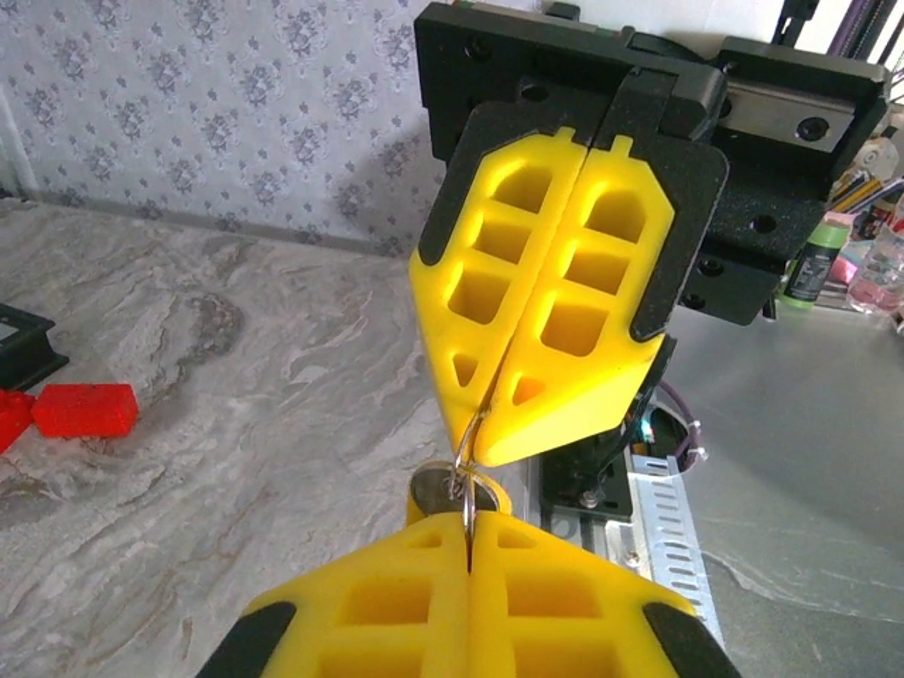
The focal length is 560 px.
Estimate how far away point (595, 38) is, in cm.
11.7
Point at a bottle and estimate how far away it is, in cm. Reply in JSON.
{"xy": [811, 267], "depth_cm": 67.9}
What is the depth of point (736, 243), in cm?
14.1
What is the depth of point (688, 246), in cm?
10.0
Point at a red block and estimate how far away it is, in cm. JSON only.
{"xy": [71, 410], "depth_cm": 40.4}
